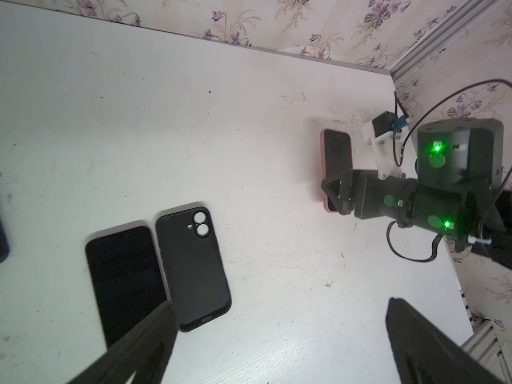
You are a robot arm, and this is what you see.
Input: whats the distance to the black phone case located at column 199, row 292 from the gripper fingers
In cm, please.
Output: Around 25.6 cm, I'd say.
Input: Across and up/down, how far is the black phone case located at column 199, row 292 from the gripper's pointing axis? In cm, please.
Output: You'd move 11.6 cm left and 17.0 cm down.
